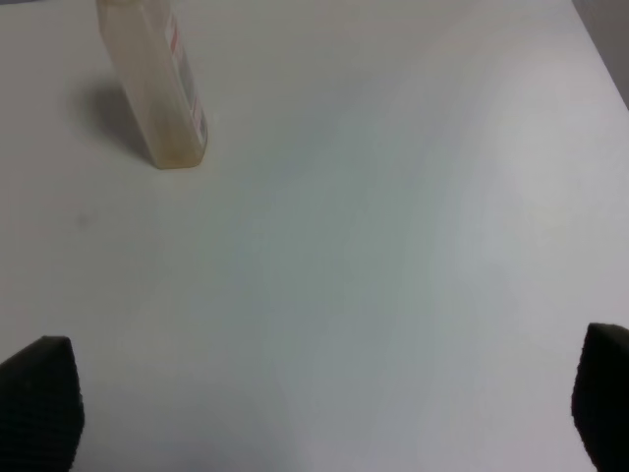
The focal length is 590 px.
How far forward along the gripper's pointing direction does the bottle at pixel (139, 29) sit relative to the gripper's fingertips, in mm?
~325 mm.
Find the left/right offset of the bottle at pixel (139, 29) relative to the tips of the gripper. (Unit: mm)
119 mm left.
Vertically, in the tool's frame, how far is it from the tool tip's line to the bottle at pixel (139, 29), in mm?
52 mm up.
